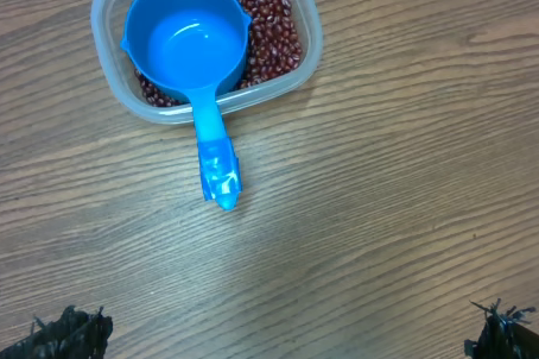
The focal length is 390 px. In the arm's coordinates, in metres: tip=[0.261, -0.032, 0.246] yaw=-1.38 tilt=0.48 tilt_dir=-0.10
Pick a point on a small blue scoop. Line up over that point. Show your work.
Small blue scoop: pixel (190, 37)
Where the gripper would land: (253, 242)
Gap right in the image ≈ -0.055 m
Gap up in the image ≈ 0.174 m
Image right, in the arm's axes = (cos(yaw), sin(yaw)) = (cos(-1.38), sin(-1.38)) = (0.190, -0.982)
Image up, in the arm's axes = (-sin(yaw), cos(yaw)) = (0.982, 0.190)
Move = gap right · image right + gap up · image up = -0.055 · (0.190, -0.982) + 0.174 · (0.982, 0.190) = (0.160, 0.087) m
Goal = tip + move = (0.261, -0.032) + (0.160, 0.087) = (0.421, 0.055) m
Length of the move = √(0.160² + 0.087²) = 0.182 m
Lined up before the move (within 0.02 m)? 0.182 ≥ 0.02, so no
